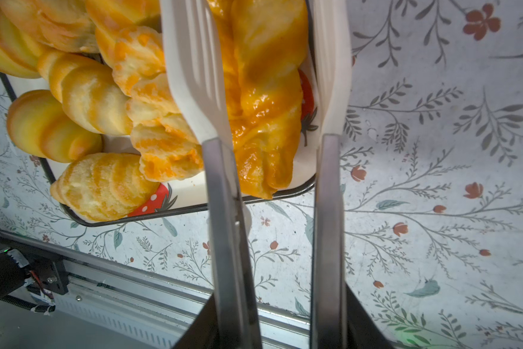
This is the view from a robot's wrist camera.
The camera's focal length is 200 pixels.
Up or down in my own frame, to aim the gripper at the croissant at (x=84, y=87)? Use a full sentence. In the gripper's own frame, pointing straight at the croissant at (x=84, y=87) requires the gripper to move up.
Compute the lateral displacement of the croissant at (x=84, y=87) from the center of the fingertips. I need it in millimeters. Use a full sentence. The side-to-side move that centers the gripper on the croissant at (x=84, y=87) is 174 millimeters to the left.
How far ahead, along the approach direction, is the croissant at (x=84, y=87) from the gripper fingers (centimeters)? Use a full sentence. Only counting the approach direction, the croissant at (x=84, y=87) is forward of the fingertip plane by 12.7 centimeters.
